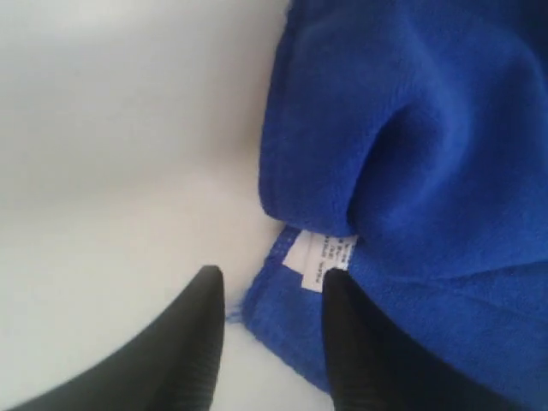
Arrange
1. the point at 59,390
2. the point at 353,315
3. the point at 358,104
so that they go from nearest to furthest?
the point at 59,390, the point at 353,315, the point at 358,104

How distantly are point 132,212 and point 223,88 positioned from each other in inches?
2.07

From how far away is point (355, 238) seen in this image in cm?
14.8

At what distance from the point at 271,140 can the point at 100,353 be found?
0.089 m

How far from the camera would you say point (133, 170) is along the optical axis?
0.143 metres

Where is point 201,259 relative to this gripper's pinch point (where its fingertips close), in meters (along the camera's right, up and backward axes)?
(-0.023, 0.008, -0.022)

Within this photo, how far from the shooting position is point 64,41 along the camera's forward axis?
0.475ft

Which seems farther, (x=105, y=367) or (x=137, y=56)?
(x=137, y=56)

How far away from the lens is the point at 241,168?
0.479 ft

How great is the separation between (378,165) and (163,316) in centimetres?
8.8

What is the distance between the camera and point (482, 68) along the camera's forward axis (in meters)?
0.157

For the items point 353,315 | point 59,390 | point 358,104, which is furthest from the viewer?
point 358,104

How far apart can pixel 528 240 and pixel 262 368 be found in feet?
0.325

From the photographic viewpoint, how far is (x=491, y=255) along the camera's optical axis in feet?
0.472

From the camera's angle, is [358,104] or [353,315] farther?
[358,104]

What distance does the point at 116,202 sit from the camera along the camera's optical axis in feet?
0.464

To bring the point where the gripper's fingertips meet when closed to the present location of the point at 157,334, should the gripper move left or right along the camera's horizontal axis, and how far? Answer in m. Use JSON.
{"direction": "left", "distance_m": 0.021}

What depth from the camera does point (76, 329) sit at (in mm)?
137

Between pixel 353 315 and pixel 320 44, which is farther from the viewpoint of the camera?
pixel 320 44

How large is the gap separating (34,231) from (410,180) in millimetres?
125

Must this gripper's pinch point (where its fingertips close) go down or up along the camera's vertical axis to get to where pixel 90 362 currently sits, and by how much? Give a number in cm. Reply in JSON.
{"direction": "down", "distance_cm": 2.4}

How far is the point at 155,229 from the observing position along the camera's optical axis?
0.142m

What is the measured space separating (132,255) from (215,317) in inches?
2.01

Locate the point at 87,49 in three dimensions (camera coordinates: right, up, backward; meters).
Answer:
(-0.063, 0.048, -0.145)

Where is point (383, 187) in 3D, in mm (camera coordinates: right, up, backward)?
(37, 1, -143)

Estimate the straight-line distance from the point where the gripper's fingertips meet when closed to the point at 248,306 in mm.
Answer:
25

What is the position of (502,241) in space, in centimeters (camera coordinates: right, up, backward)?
(7.7, -1.8, -14.3)
